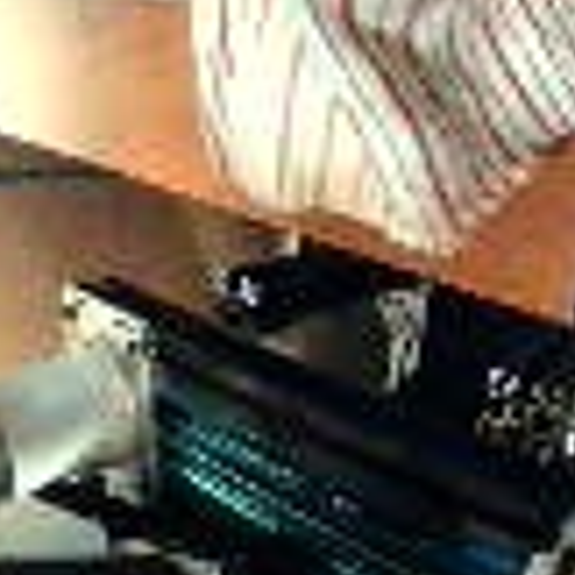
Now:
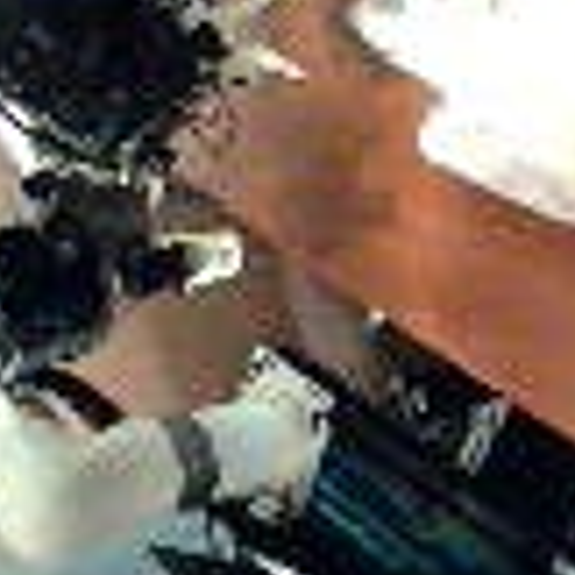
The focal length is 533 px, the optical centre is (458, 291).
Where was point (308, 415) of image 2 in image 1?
[127, 357]
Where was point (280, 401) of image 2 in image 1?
[95, 345]
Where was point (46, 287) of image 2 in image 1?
moved
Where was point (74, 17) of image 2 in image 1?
moved
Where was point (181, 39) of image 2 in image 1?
moved
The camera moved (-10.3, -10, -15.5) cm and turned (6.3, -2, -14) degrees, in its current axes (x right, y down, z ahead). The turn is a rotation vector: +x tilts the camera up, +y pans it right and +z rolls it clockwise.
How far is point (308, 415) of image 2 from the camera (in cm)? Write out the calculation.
In image 1: (127, 357)
Lens distortion: too large to triangulate
Estimated depth ≈ 56.2 cm
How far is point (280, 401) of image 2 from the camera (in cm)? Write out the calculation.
In image 1: (95, 345)
Lens distortion: too large to triangulate
Estimated depth ≈ 56.5 cm
